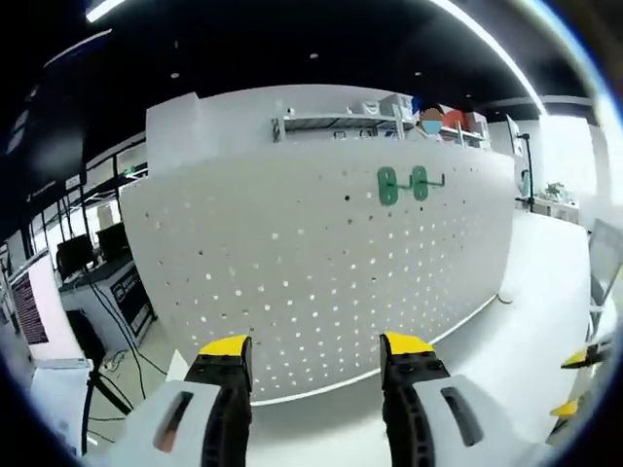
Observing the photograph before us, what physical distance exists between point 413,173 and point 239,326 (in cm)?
27.3

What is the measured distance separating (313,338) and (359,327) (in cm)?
6.4

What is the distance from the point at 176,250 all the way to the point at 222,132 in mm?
2635

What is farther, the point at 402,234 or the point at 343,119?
the point at 343,119

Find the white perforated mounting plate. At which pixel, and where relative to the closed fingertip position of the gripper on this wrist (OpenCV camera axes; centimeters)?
(292,263), offset (-1.9, -2.7, 8.5)

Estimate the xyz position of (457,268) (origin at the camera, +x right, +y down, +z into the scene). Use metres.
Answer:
(0.244, 0.047, 0.286)

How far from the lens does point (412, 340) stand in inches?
3.17

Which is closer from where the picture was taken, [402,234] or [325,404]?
[402,234]

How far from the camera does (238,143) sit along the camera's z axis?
7.477 ft

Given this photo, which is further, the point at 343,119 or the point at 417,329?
the point at 343,119

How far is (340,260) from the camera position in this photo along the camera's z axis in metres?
0.222

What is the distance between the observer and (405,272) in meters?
0.253

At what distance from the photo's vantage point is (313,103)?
2395mm

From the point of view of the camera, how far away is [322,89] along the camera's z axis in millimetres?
2365

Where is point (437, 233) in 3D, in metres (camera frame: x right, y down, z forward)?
(0.174, -0.010, 0.252)

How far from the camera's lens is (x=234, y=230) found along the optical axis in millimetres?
186

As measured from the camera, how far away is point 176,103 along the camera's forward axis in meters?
1.826

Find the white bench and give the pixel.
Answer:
(515, 361)

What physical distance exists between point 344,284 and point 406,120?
295.5 cm
